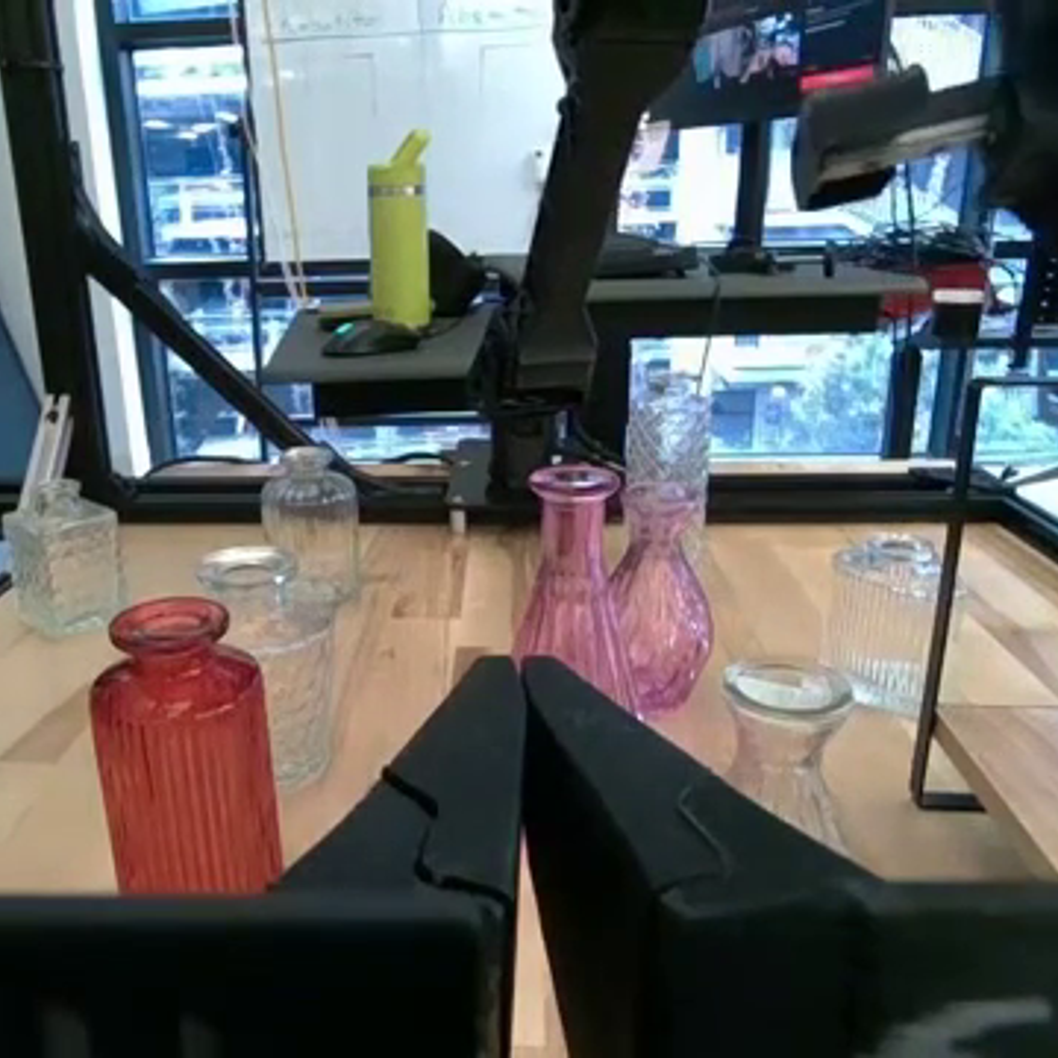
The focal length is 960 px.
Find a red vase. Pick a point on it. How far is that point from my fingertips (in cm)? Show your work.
Where the fingertips would meet: at (529, 694), depth: about 10.9 cm
Red vase: at (174, 703), depth: about 27.4 cm
Ahead = object depth - fingertip depth = 27.4 - 10.9 = 16.5 cm
Right of the fingertips: about -8.6 cm
Down from the fingertips: about 3.1 cm
Total distance = sqrt(ahead^2 + right^2 + down^2) = sqrt(16.5^2 + (-8.6)^2 + 3.1^2) = 18.9 cm
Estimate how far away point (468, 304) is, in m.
1.270
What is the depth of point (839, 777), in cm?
42.2
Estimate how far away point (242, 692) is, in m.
0.283
